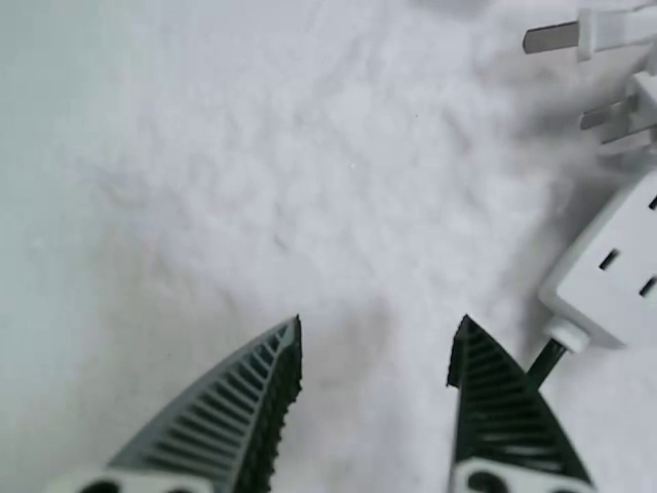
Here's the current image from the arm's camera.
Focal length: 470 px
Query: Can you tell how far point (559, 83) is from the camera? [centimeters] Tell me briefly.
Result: The z-distance from the camera to point (559, 83) is 14.8cm.
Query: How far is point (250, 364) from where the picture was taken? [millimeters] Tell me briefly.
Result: Along the camera's viewing axis, point (250, 364) is 107mm out.
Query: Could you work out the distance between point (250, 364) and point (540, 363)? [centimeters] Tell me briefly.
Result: distance from point (250, 364) to point (540, 363) is roughly 8.1cm
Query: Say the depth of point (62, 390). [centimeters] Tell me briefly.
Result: The estimated depth of point (62, 390) from the camera is 16.6cm.
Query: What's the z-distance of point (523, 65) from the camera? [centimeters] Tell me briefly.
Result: In camera coordinates, point (523, 65) has a depth of 15.1cm.
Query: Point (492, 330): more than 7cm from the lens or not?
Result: Yes
